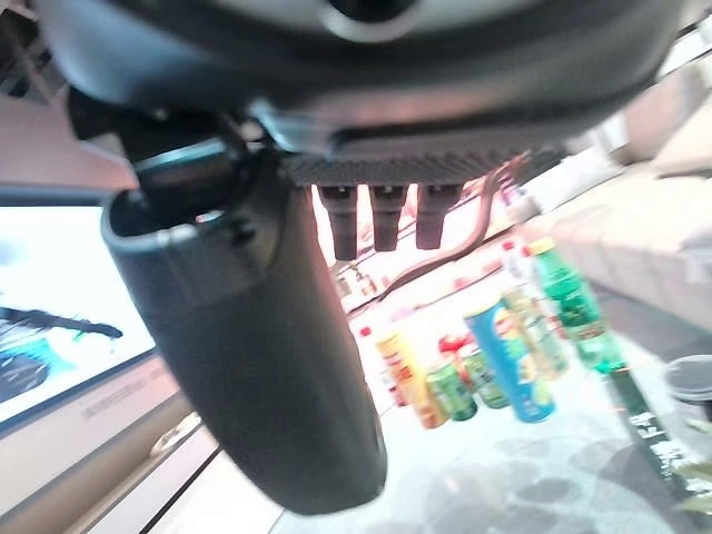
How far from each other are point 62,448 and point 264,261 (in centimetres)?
267.7

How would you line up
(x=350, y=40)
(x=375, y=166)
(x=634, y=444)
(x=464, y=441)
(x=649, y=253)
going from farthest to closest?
(x=649, y=253) → (x=464, y=441) → (x=634, y=444) → (x=375, y=166) → (x=350, y=40)

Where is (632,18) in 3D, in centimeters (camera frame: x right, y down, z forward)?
(3.6, -3.3, 4.2)

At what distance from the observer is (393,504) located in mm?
514

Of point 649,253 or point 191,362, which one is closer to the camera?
point 191,362

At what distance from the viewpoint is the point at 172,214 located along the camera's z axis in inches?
2.37

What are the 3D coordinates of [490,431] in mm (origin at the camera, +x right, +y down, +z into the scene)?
(216, 244, 523)

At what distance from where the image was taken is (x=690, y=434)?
33.0 centimetres

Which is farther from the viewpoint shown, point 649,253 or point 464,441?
point 649,253

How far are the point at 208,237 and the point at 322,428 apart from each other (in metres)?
0.05

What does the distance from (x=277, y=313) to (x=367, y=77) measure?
0.143 feet

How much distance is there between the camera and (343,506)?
0.309ft

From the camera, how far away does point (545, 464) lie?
1.370ft

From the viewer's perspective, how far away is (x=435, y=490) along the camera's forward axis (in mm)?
489

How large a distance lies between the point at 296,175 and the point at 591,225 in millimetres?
1347

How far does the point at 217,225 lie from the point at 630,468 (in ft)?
1.56

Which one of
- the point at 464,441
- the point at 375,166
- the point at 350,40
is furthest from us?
the point at 464,441

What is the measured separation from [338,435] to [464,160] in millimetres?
69

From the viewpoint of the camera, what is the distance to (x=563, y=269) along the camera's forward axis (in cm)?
49.3

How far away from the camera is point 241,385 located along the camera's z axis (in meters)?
0.07

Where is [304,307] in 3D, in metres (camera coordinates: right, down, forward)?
(-0.010, 0.007, 0.071)

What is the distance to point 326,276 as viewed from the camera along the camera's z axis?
0.08 meters

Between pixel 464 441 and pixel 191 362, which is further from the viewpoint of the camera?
pixel 464 441
